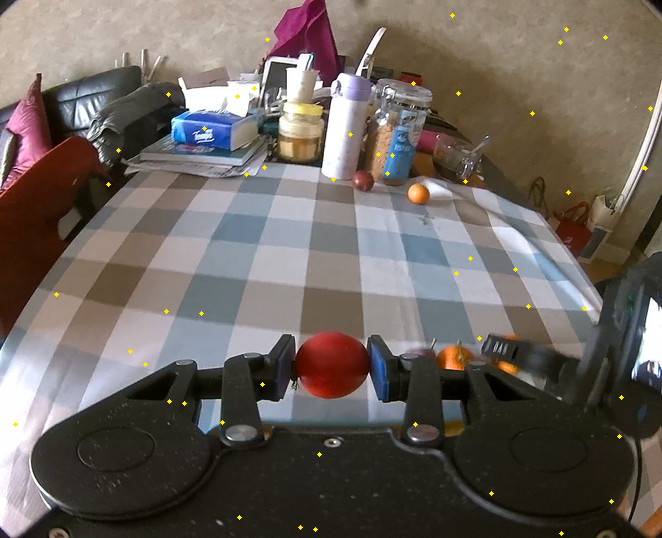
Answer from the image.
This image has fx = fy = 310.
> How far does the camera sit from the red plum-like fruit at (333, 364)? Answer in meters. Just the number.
0.123
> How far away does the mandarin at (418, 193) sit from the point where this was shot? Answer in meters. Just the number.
0.498
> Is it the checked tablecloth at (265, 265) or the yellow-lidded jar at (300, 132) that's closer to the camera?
checked tablecloth
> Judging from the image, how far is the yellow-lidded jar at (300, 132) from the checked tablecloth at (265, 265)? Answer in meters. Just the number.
0.306
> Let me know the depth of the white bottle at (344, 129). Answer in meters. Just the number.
0.476
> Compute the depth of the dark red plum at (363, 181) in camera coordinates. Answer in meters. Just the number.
0.496
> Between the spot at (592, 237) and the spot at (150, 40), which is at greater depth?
spot at (592, 237)
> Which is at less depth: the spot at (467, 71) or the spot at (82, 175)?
spot at (82, 175)
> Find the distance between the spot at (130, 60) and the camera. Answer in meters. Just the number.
1.164
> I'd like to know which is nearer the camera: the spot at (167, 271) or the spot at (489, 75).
spot at (167, 271)
